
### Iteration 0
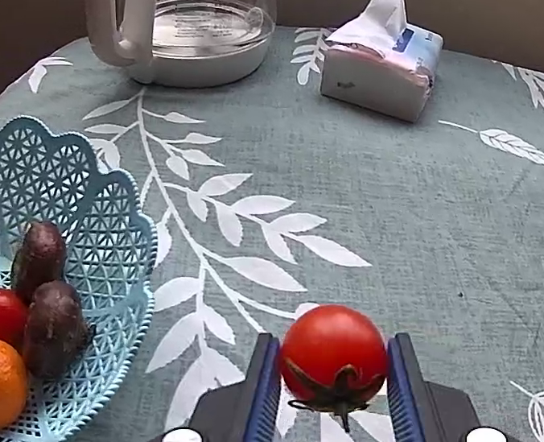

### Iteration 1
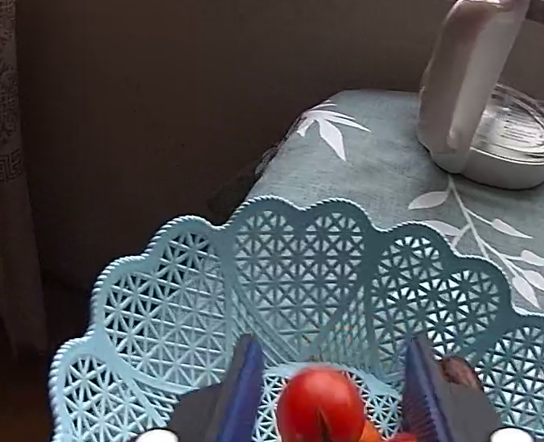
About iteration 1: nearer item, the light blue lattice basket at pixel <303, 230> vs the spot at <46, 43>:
The light blue lattice basket at pixel <303, 230>
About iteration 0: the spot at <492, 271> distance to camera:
28.0 cm
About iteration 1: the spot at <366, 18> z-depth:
58.4 cm
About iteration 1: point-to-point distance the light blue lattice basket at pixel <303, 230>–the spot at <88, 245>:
86.8 cm
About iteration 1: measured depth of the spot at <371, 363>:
23.3 cm
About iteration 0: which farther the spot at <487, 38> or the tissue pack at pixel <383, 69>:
The spot at <487, 38>
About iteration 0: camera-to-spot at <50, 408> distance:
18.1 cm
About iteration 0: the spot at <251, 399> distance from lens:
9.3 cm
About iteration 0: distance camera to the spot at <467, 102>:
45.9 cm
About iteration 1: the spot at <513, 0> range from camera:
30.5 cm
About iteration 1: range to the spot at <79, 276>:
107.6 cm
